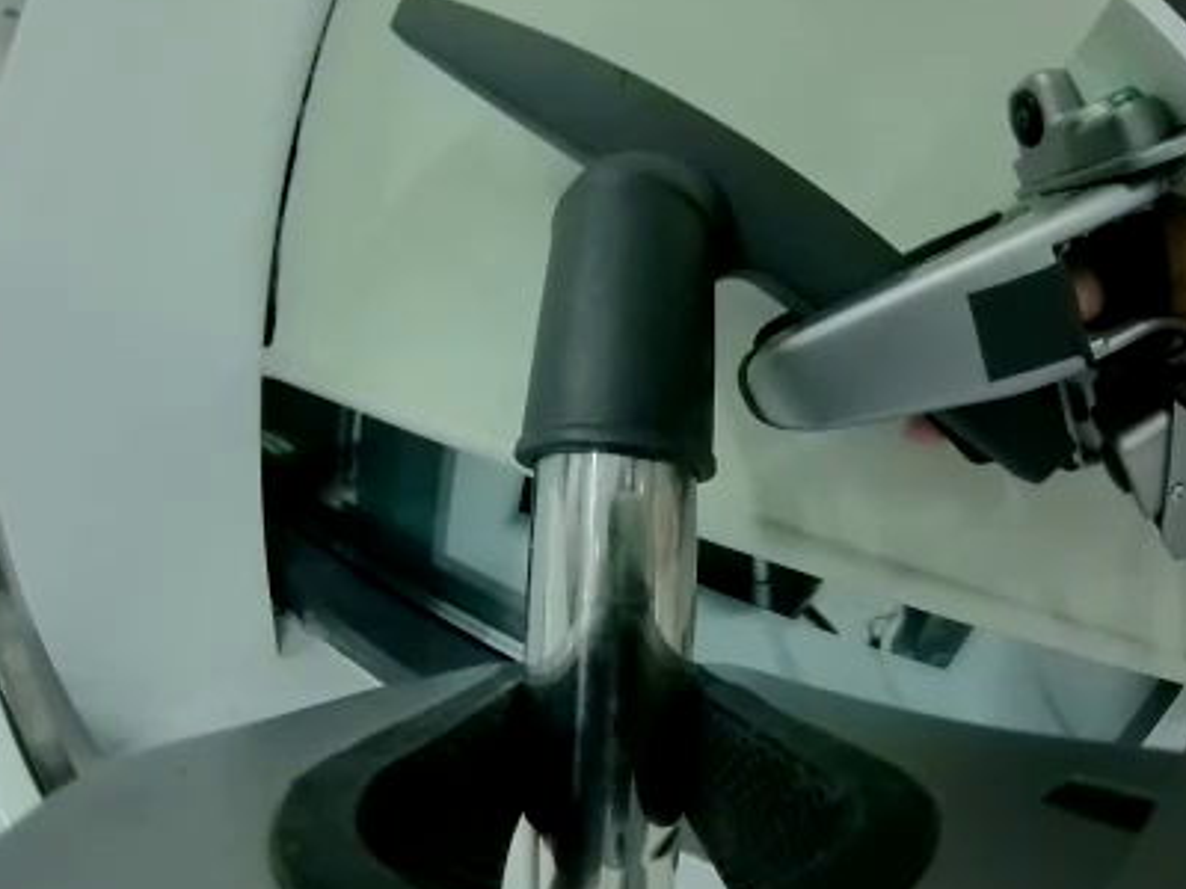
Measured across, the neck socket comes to 3.7 cm.
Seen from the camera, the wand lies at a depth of 7.9 cm.
